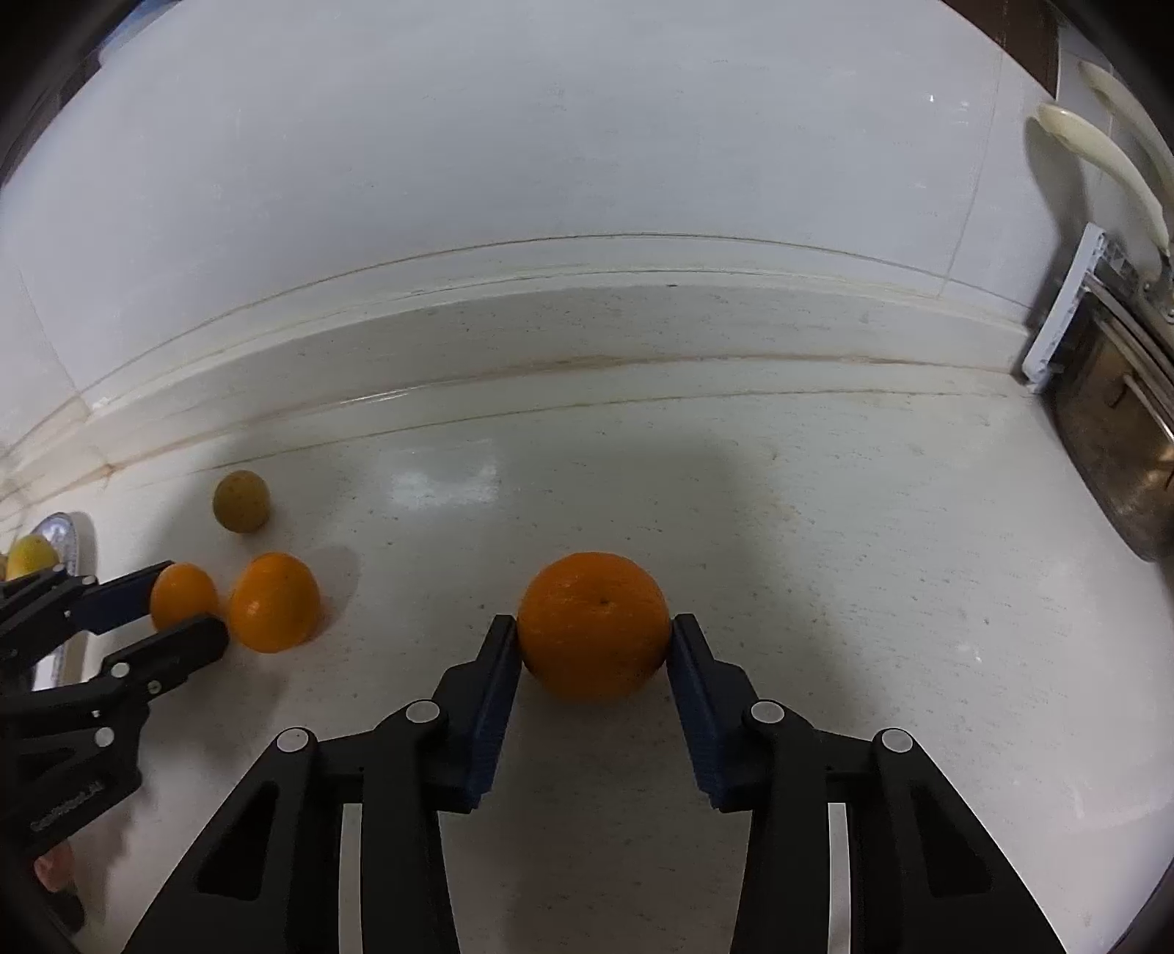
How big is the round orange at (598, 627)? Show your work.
Real size ≈ 3.8 cm
Edges: (516, 627), (671, 627)
Size in the image = 671 − 516 = 155 px
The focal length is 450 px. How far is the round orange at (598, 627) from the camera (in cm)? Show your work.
Depth = focal length × real size ÷ size in the image = 450 × 3.8 ÷ 155 = 11.0 cm
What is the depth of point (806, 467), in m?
0.176
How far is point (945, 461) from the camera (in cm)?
18.2
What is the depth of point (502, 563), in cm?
14.8
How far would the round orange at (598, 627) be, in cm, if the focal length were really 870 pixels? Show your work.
Depth = focal length × real size ÷ size in the image = 870 × 3.8 ÷ 155 = 21.3 cm
